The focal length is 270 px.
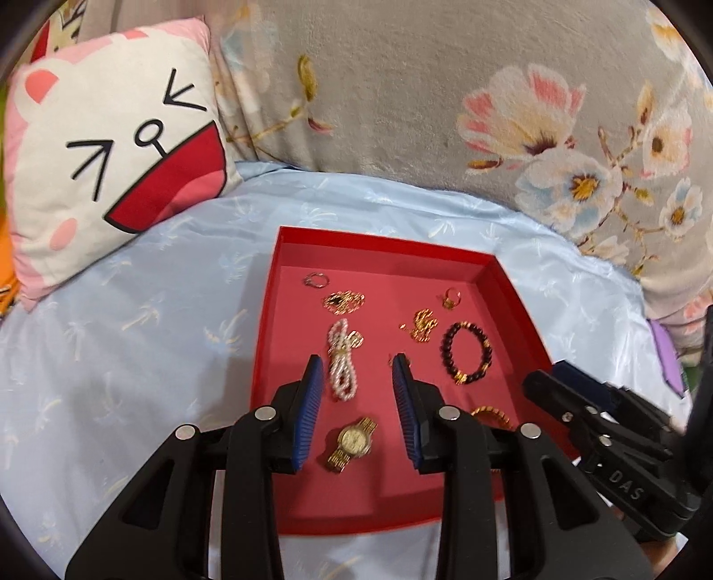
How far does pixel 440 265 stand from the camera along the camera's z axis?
29.6cm

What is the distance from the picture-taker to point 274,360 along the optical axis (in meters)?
0.204

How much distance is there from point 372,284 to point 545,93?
1.186 feet

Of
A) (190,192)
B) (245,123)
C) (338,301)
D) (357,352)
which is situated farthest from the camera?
(245,123)

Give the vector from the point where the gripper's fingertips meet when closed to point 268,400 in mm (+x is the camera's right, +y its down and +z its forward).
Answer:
(-63, 45, 48)

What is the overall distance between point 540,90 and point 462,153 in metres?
0.166

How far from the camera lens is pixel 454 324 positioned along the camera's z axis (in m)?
0.264

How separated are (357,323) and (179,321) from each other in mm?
162

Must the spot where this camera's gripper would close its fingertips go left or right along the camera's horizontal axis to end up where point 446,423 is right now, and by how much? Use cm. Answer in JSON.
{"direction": "right", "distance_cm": 2.7}

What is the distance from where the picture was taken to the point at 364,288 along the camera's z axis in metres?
0.277

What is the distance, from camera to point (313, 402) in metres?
0.092

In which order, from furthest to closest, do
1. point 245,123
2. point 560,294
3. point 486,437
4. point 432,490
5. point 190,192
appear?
point 245,123 → point 560,294 → point 190,192 → point 432,490 → point 486,437

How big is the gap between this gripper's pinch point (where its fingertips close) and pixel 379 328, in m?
0.120

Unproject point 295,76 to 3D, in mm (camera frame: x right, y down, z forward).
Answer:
(-85, -297, 290)

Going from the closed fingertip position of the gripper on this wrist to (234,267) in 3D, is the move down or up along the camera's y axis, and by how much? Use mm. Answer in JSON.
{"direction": "up", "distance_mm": 58}

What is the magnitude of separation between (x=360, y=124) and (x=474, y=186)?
0.210m

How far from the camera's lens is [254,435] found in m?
0.065

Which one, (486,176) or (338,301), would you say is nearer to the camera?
(338,301)

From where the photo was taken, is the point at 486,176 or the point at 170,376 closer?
the point at 170,376

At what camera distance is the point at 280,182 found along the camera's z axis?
0.360 metres

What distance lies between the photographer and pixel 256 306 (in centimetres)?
23.6

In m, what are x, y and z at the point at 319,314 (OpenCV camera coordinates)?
(-0.034, 0.022, 0.245)

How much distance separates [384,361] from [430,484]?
110 mm

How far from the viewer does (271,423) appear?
7.1 centimetres

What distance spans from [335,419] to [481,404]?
0.425 ft

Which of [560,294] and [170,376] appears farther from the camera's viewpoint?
[560,294]

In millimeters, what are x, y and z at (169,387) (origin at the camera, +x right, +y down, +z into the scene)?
(-143, 74, 164)
